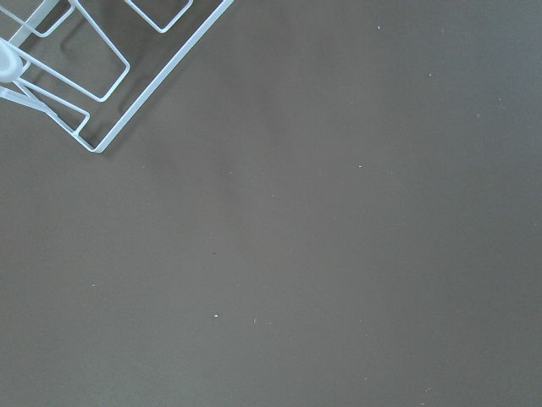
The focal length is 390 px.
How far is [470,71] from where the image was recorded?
1.232 ft

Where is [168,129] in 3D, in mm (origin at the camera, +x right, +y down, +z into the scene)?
(-101, -75, 385)

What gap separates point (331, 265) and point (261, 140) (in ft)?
0.46

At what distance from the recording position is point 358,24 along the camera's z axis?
0.38 meters

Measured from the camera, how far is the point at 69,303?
1.293 feet

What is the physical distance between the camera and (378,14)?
37.6 cm

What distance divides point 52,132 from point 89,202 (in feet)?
0.26

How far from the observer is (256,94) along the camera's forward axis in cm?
38.1

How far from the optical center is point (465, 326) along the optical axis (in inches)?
15.17

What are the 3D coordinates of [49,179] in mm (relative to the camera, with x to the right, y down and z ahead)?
(-220, -26, 390)

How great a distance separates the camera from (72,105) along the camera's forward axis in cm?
35.6

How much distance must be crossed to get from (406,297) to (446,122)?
173mm

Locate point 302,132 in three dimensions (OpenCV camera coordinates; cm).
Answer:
(3.0, -7.1, 38.2)

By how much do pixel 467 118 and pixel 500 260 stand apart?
142mm

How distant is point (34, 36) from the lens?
0.38 meters

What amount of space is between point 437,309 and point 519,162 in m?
0.16

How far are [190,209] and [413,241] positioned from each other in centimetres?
22.1

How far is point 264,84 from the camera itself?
38.1 centimetres
